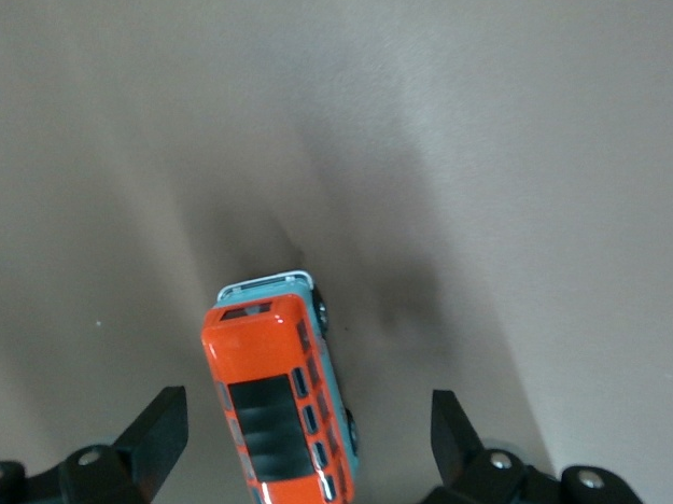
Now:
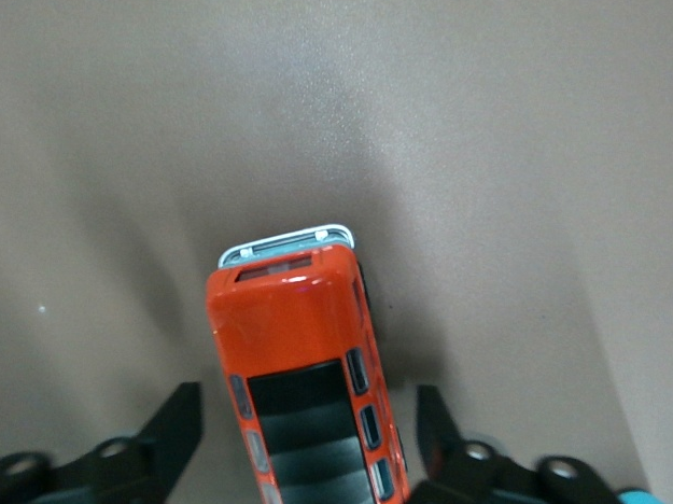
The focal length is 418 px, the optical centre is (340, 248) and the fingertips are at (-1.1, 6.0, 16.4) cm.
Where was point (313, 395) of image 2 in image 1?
[271, 397]
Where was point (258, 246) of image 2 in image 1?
[246, 285]
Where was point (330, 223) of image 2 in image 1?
[297, 269]
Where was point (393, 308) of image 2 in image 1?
[348, 330]
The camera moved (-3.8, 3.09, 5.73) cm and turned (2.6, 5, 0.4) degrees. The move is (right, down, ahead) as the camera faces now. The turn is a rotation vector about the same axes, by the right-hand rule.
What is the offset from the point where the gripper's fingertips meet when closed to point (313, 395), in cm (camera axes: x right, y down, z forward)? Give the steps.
Match in image 1: (271, 397)
Lens distortion: small
Corrected for the turn = (271, 397) rotated by (-2.6, -5, -0.4) degrees = (232, 422)
Disparity in x = 232 - 313 = -81 px
Pixels from centre = 232 - 340 = -108 px
Depth = (focal length * move right - pixels from centre * move ahead) / disparity = (418 * (-3.8) - (-108) * 5.73) / (-81) = (-1588.4 - (-618.84)) / (-81) = -969.56 / (-81) = 12.0 cm
Right of the camera = (x - centre x) * depth / focal length = (313 - 340) * 12.0 / 418 = -0.8 cm
Down from the camera = (y - centre y) * depth / focal length = (395 - 248) * 12.0 / 418 = 4.2 cm
From the fingertips = (right, down, depth) - fingertips = (-0.8, 4.2, 12.0) - (-1.1, 6.0, 16.4) = (0.3, -1.8, -4.4) cm
Is that point where the fingertips would close? no
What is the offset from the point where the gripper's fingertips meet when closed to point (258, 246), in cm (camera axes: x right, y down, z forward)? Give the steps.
Match in image 1: (246, 285)
Lens distortion: small
Corrected for the turn = (246, 285) rotated by (-2.6, -5, -0.4) degrees = (207, 306)
Disparity in y = 306 - 246 = 60 px
Pixels from centre = 306 - 248 = 58 px
Depth = (focal length * move down - pixels from centre * move ahead) / disparity = (418 * 3.09 - 58 * 5.73) / 60 = (1291.62 - 332.34) / 60 = 959.28 / 60 = 16.0 cm
Right of the camera = (x - centre x) * depth / focal length = (258 - 340) * 16.0 / 418 = -3.1 cm
Down from the camera = (y - centre y) * depth / focal length = (246 - 248) * 16.0 / 418 = -0.1 cm
From the fingertips = (right, down, depth) - fingertips = (-3.1, -0.1, 16.0) - (-1.1, 6.0, 16.4) = (-2.0, -6.1, -0.4) cm
Is that point where the fingertips would close? no
